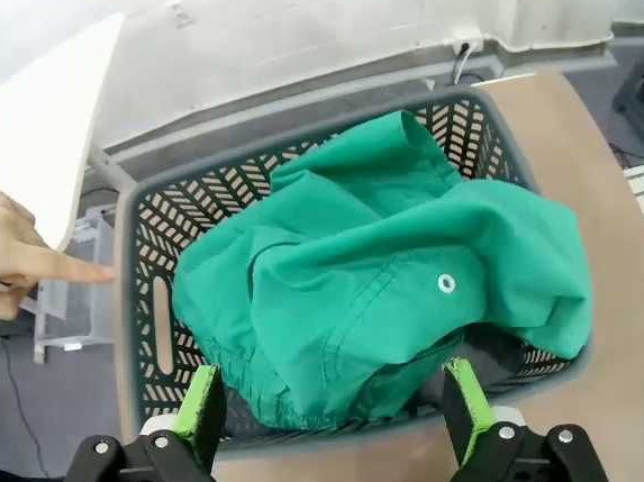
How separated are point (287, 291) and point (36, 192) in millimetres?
574

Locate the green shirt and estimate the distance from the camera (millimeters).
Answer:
(386, 282), 209 millimeters

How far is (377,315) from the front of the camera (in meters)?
0.202

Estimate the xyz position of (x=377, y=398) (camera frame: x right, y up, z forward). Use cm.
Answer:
(3.6, -10.1, 24.9)

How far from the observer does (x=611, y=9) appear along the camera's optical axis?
3.812 feet

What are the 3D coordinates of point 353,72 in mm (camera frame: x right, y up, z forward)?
(131, 700, 1596)

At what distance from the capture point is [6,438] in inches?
53.50

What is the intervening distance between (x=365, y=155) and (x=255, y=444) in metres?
0.217

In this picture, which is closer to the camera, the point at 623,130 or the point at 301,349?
the point at 301,349

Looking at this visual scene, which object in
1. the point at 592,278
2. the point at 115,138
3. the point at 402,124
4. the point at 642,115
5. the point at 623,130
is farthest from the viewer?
the point at 115,138

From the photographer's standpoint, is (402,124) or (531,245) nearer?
(531,245)

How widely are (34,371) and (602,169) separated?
6.788 ft

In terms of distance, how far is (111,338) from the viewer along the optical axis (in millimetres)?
1409

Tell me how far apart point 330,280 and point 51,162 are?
1.972 feet

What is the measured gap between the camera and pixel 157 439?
9.1 centimetres

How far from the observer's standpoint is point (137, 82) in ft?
4.751

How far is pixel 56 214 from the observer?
0.518 m

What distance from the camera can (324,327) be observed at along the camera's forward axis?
20.1 centimetres

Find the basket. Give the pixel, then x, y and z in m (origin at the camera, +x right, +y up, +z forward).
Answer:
[138,305], at (-0.141, -0.049, 0.290)
